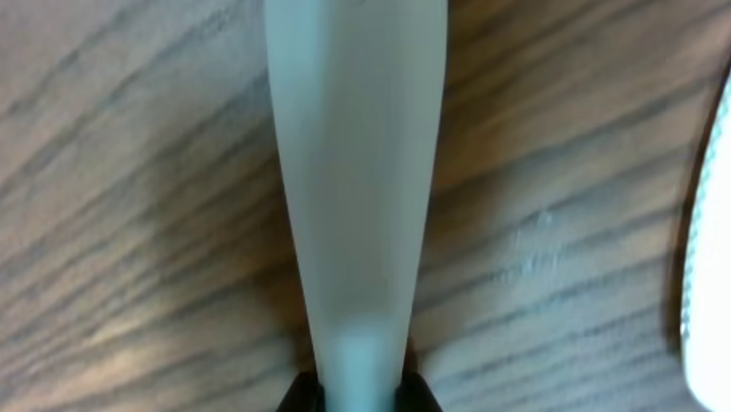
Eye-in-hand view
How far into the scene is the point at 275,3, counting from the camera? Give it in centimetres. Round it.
Approx. 7 cm.

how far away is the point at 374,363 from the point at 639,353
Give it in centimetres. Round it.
Approx. 5 cm.

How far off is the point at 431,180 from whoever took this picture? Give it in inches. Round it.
Approx. 3 in.

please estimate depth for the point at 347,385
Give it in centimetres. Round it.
Approx. 9 cm.

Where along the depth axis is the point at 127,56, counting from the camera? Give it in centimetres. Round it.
Approx. 7 cm.

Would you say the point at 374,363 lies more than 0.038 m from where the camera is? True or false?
True.

